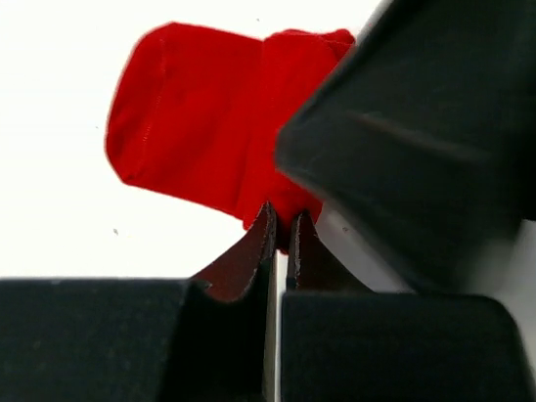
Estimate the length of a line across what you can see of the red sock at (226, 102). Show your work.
True size ≈ 7.9 cm
Edge pixels: (206, 205), (239, 36)
Apparent size = sqrt((239 - 206)^2 + (205 - 36)^2) = 172 px
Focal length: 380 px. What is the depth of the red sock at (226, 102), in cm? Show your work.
Depth = focal length * true size / apparent size = 380 * 7.9 / 172 = 17.5 cm
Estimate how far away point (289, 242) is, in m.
0.105
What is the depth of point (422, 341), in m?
0.030
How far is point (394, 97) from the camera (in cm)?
8.4
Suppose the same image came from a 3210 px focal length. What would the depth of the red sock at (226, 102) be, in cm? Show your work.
Depth = focal length * true size / apparent size = 3210 * 7.9 / 172 = 147.4 cm
